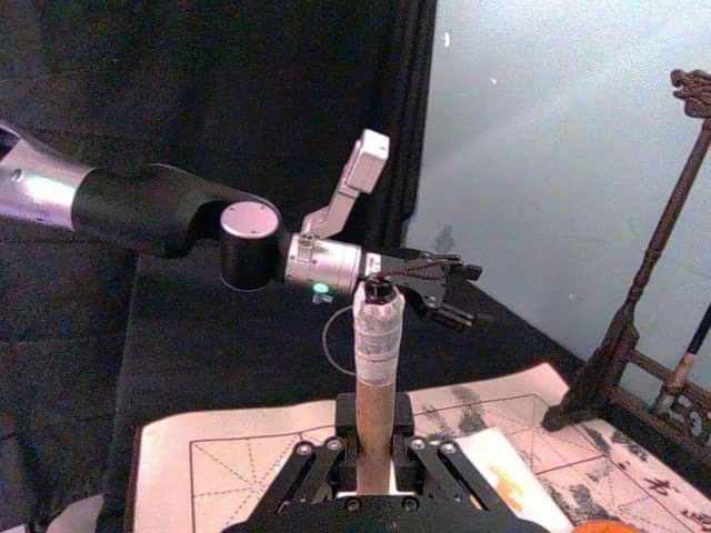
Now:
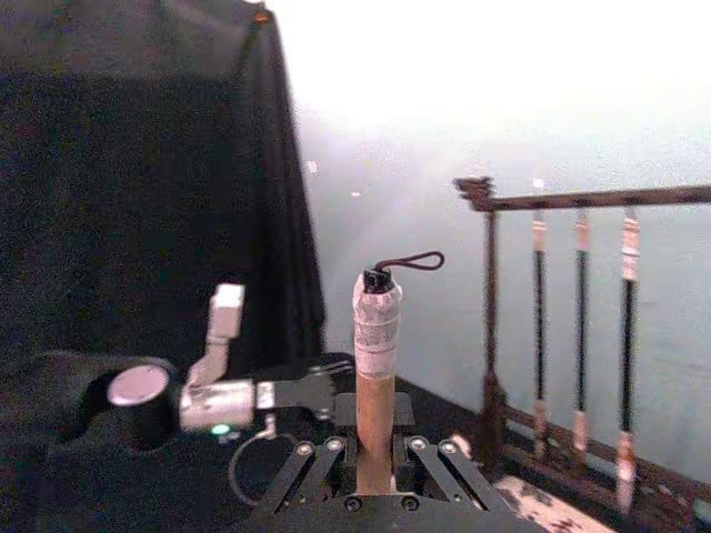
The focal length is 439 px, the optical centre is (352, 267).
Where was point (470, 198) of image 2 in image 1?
[688, 98]
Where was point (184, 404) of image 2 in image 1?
[293, 253]
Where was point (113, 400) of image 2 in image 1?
[226, 228]
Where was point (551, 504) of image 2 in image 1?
[646, 459]
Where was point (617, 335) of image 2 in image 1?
out of view
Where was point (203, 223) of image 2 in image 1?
[316, 78]
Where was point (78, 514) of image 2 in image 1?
[165, 329]
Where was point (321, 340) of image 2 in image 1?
[402, 237]
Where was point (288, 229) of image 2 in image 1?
[401, 107]
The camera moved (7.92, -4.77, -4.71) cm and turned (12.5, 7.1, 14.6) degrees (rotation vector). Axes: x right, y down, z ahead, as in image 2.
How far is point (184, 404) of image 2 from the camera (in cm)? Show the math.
In image 1: (293, 253)
Lens distortion: small
Without the rotation = (293, 253) rotated by (-12.5, -7.1, -14.6) degrees = (246, 373)
Parallax in x = 246 - 184 = 62 px
Pixels from centre = 246 - 352 = -106 px
Depth = (focal length × move right - pixels from centre × move ahead) / parallax = (439 × 7.92 - (-106) × (-4.71)) / 62 = (3476.88 - 499.26) / 62 = 2977.62 / 62 = 48.0 cm
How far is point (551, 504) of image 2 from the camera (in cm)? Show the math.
In image 1: (646, 459)
Lens distortion: small
Without the rotation = (646, 459) rotated by (-12.5, -7.1, -14.6) degrees = (649, 483)
Parallax in x = 649 - 551 = 98 px
Pixels from centre = 649 - 352 = 297 px
Depth = (focal length × move right - pixels from centre × move ahead) / parallax = (439 × 7.92 - 297 × (-4.71)) / 98 = (3476.88 - (-1398.87)) / 98 = 4875.75 / 98 = 49.8 cm
